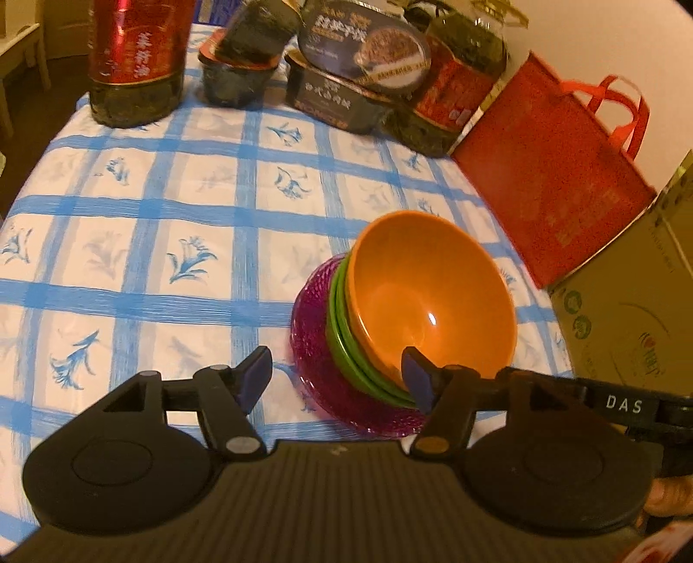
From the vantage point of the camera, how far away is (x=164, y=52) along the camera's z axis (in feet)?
1.019

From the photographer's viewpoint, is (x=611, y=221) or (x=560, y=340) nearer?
(x=611, y=221)

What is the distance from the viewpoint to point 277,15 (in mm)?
333

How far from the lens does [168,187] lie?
34.1 centimetres

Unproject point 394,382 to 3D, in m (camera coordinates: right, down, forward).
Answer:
(0.036, 0.070, 0.197)

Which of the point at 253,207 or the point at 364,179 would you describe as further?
the point at 364,179

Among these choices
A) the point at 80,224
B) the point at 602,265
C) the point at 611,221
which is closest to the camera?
the point at 80,224

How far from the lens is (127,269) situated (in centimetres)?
27.7

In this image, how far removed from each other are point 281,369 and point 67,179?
0.359m

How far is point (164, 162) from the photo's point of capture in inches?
14.06

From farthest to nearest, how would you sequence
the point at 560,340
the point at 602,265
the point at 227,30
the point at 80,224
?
the point at 560,340, the point at 602,265, the point at 227,30, the point at 80,224

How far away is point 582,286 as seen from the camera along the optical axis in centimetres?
45.2

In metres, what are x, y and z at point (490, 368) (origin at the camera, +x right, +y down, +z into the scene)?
(0.119, 0.074, 0.226)

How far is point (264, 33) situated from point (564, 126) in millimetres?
484

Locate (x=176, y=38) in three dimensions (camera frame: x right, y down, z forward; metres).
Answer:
(-0.218, -0.319, 0.310)

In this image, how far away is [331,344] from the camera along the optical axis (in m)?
0.238

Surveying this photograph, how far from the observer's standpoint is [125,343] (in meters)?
0.243

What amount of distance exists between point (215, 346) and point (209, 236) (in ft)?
0.404

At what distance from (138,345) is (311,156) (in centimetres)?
34.5

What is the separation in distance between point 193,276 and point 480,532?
317 mm

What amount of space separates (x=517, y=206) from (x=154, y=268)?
0.576 m

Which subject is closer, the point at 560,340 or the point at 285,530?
the point at 285,530

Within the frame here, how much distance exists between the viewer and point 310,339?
26.7cm
